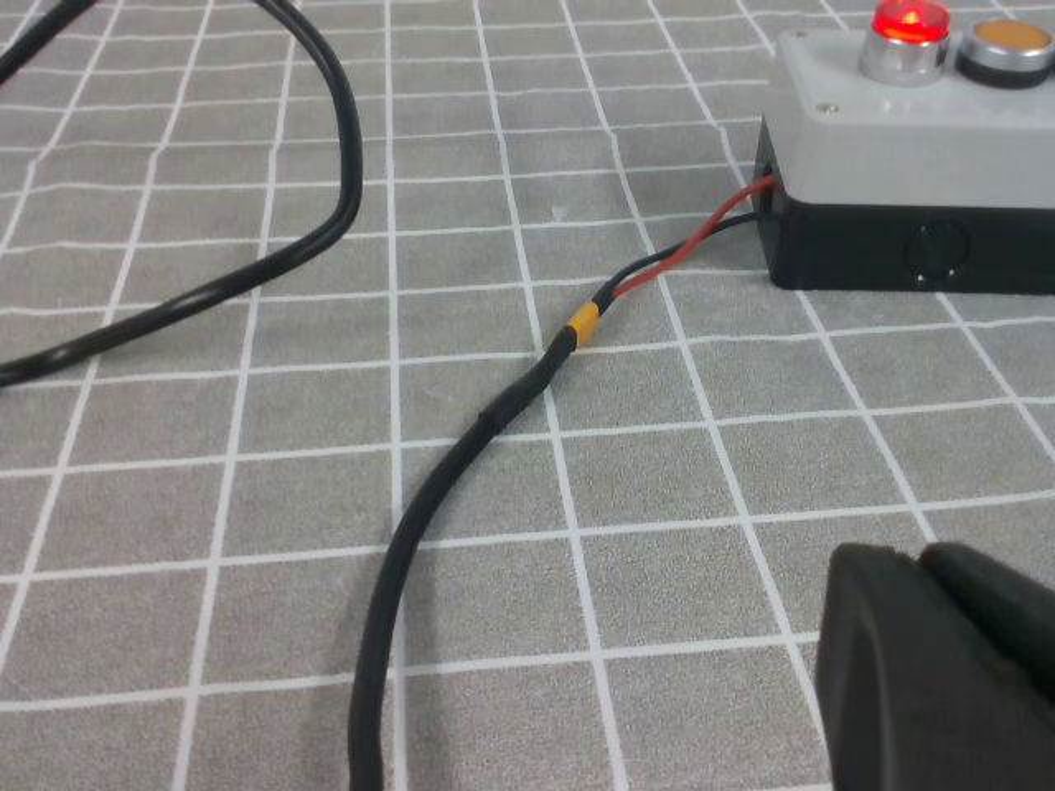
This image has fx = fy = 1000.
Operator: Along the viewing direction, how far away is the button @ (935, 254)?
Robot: Approximately 347 millimetres
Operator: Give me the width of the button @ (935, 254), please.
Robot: Approximately 21 millimetres
